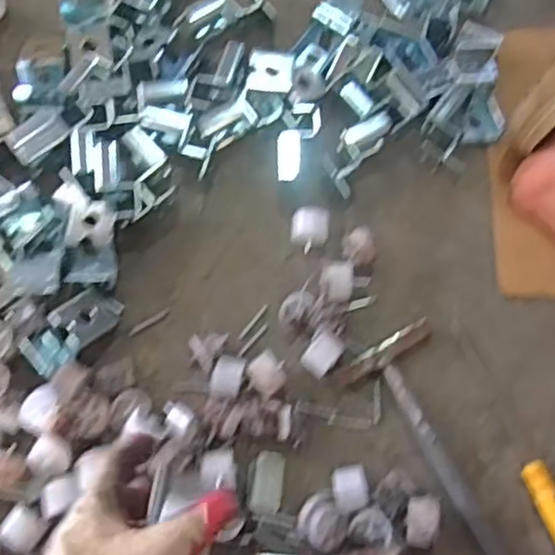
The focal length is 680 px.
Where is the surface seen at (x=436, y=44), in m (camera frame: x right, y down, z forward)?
(0.173, -0.254, 0.725)

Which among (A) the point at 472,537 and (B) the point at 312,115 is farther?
(B) the point at 312,115

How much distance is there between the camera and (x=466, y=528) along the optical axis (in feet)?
2.000

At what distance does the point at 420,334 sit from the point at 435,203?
0.445 feet

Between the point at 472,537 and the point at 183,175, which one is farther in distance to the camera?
the point at 183,175

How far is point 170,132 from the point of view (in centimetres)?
69.2

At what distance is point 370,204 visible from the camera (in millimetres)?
699

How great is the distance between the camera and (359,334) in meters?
0.679

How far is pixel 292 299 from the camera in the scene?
0.658 metres

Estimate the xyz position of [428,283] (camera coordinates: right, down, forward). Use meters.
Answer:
(0.148, 0.004, 0.679)

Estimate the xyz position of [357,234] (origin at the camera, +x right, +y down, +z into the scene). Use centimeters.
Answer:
(7.7, -4.3, 66.1)

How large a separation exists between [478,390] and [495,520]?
0.111 meters

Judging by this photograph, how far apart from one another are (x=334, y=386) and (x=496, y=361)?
0.503ft

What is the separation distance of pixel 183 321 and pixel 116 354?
0.070 m

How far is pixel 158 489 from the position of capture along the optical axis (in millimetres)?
470

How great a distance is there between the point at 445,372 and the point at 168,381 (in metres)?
0.262

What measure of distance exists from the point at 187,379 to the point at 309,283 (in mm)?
148

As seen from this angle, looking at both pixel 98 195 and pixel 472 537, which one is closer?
pixel 472 537

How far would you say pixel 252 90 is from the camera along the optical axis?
69.7 cm

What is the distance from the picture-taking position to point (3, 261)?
2.199 ft

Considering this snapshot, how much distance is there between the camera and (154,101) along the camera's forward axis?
27.83 inches
